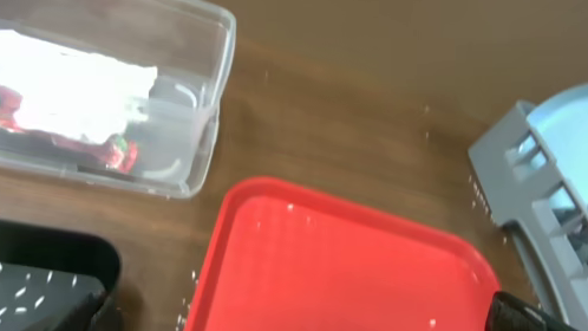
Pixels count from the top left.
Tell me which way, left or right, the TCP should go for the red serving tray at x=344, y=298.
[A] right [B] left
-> [A]
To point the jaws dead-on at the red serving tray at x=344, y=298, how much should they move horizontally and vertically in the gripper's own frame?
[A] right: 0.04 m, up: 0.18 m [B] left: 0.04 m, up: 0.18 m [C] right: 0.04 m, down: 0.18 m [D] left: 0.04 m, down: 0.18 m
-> [C]
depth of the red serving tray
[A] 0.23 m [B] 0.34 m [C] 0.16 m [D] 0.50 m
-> [B]
